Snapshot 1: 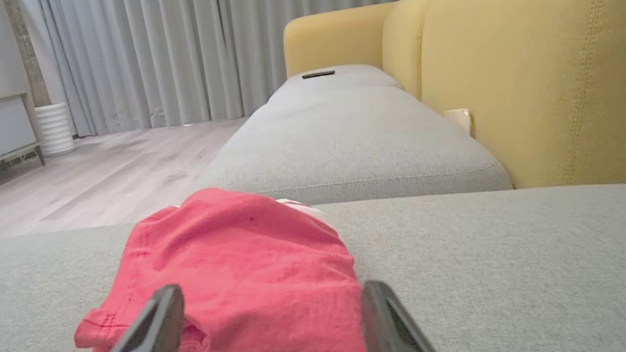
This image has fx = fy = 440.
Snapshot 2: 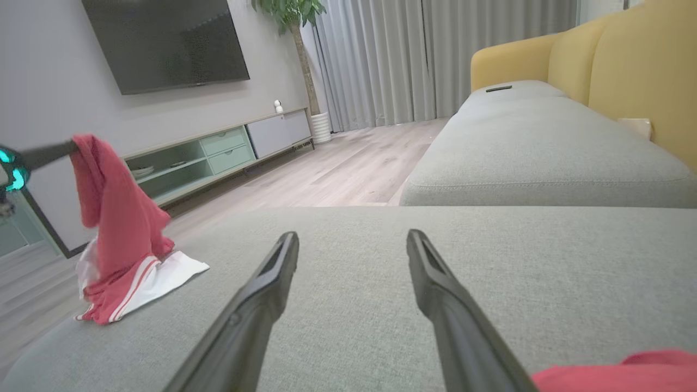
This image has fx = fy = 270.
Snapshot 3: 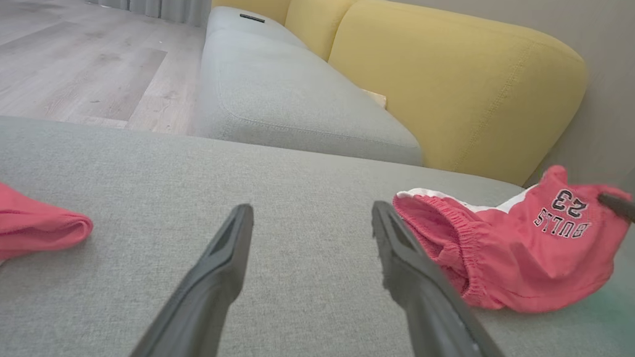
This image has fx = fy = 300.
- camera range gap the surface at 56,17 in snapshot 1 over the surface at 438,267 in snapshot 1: 3.56 m
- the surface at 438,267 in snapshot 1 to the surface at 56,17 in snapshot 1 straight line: 4.49 m
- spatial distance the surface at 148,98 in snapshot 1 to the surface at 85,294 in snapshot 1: 4.03 m
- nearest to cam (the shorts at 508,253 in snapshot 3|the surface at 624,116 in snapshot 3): The shorts at 508,253 in snapshot 3
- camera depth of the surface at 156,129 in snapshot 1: 3.98 m
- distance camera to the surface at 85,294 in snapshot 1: 0.34 m
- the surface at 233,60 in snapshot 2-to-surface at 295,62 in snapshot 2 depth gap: 0.94 m
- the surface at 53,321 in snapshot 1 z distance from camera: 0.31 m
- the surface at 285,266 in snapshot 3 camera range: 0.25 m
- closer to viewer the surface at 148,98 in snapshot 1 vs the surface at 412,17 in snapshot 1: The surface at 412,17 in snapshot 1
